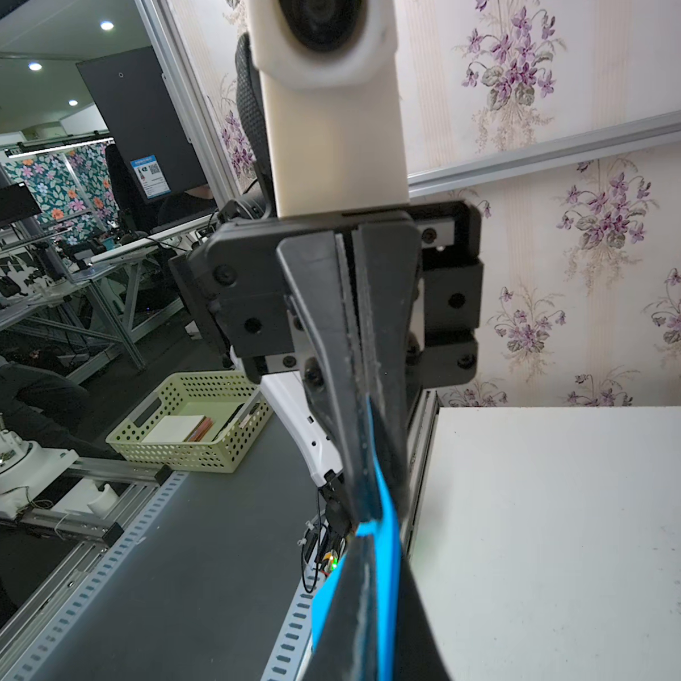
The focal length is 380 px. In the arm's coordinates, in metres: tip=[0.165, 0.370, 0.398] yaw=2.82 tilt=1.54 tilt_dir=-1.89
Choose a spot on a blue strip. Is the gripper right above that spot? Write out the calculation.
Blue strip: at (385, 530)
Where the gripper would land: (369, 556)
Offset right in the image ≈ 0.009 m
Offset up in the image ≈ -0.011 m (measured parallel to the ground, though from here the point appears above the landing spot)
Image right, in the arm's axes = (cos(yaw), sin(yaw)) = (cos(2.82), sin(2.82)) = (-0.949, 0.316)
Image up, in the arm's axes = (-sin(yaw), cos(yaw)) = (-0.316, -0.949)
Move = offset right × image right + offset up × image up = 0.009 × (-0.949, 0.316) + (-0.011) × (-0.316, -0.949) = (-0.005, 0.013) m
New position = tip + move = (0.165, 0.370) + (-0.005, 0.013) = (0.160, 0.383) m
Distance to move = √((-0.005)² + 0.013²) = 0.014 m
Lined up (within 0.02 m)? 0.014 < 0.02, so yes
